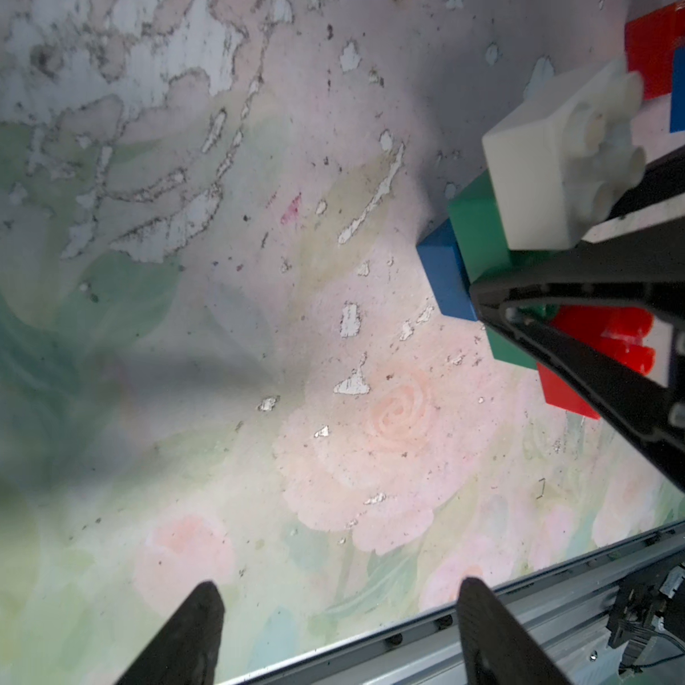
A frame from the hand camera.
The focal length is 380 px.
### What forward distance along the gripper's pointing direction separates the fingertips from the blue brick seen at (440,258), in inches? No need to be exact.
3

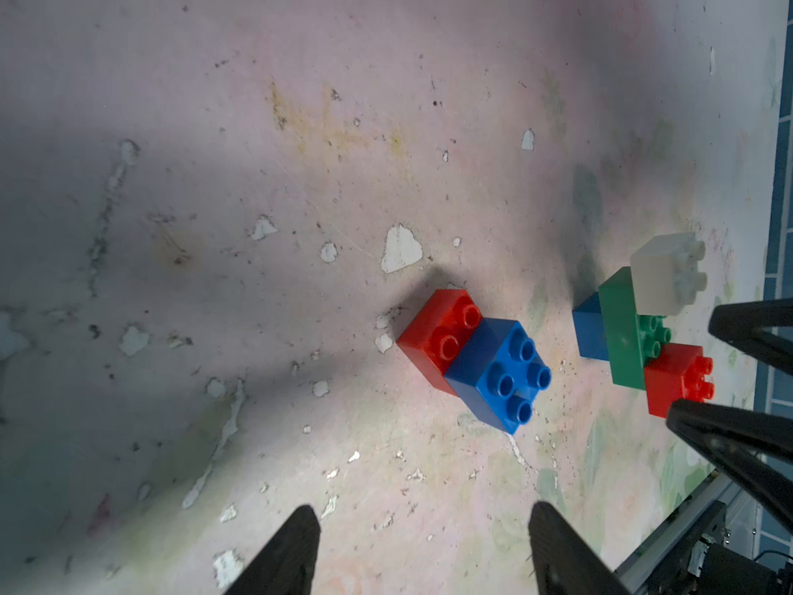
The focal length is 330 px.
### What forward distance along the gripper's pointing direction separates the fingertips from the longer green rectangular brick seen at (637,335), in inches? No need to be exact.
4

